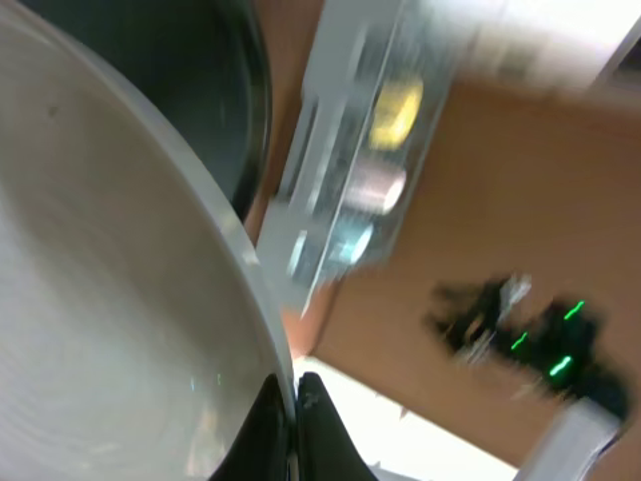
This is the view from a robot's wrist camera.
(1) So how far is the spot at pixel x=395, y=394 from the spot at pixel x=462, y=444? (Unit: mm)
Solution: 174 mm
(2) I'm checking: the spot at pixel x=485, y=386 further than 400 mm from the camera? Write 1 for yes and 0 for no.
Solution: 1
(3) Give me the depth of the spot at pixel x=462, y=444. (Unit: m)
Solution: 0.970 m
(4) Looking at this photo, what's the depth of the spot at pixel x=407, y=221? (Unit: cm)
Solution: 103.3 cm
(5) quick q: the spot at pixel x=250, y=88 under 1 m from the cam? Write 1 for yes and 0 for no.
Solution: 1
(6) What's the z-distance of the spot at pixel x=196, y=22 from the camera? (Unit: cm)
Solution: 37.2 cm
